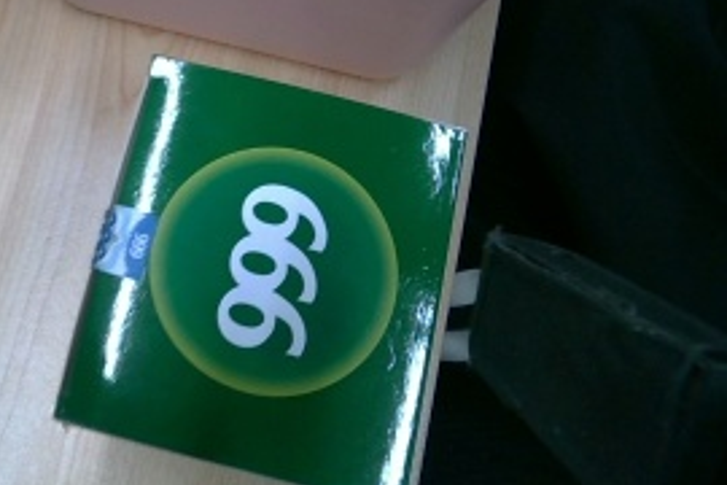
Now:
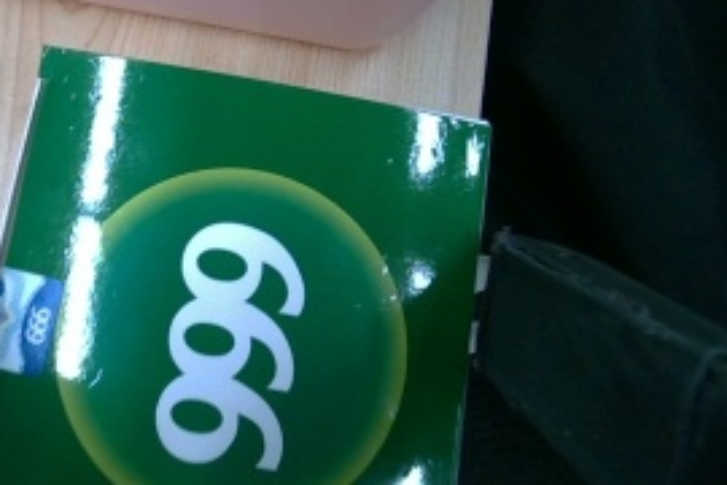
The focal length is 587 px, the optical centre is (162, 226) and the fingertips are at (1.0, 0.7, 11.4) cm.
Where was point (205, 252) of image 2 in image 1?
[259, 203]
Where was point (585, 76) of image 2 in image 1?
[568, 114]
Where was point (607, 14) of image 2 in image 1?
[587, 65]
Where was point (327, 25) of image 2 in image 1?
[355, 57]
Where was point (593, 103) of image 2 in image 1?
[574, 136]
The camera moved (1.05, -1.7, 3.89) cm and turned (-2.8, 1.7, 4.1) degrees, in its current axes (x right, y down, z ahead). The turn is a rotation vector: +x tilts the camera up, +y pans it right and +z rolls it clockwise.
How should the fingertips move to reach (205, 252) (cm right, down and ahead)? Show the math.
Match in image 1: (259, 203)
Lens distortion: small
Corrected for the turn = (259, 203) rotated by (2.8, -1.7, -4.1) degrees = (239, 168)
Parallax in y = 168 - 252 = -84 px
Pixels from centre = 168 - 226 = -58 px
Depth = (focal length · move down - pixels from centre · move ahead) / parallax = (587 · (-1.7) - (-58) · 3.89) / (-84) = (-997.9 - (-225.62)) / (-84) = -772.28 / (-84) = 9.2 cm
Right of the camera = (x - centre x) · depth / focal length = (205 - 162) · 9.2 / 587 = 0.7 cm
Down from the camera = (y - centre y) · depth / focal length = (252 - 226) · 9.2 / 587 = 0.4 cm
From the fingertips = (right, down, depth) - fingertips = (0.7, 0.4, 9.2) - (1.0, 0.7, 11.4) = (-0.3, -0.3, -2.2) cm
Between the fingers? yes
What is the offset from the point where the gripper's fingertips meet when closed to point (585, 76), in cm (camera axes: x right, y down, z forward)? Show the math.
Match in image 1: (568, 114)
Lens distortion: small
Corrected for the turn = (568, 114) rotated by (2.8, -1.7, -4.1) degrees = (537, 58)
Parallax in x = 537 - 585 = -48 px
Pixels from centre = 537 - 162 = 375 px
Depth = (focal length · move right - pixels from centre · move ahead) / parallax = (587 · 1.05 - 375 · 3.89) / (-48) = (616.35 - 1458.75) / (-48) = -842.4 / (-48) = 17.6 cm
Right of the camera ≈ 12.9 cm
Down from the camera ≈ -4.6 cm
From the fingertips = (right, down, depth) - fingertips = (12.9, -4.6, 17.6) - (1.0, 0.7, 11.4) = (11.9, -5.3, 6.2) cm
Between the fingers? no
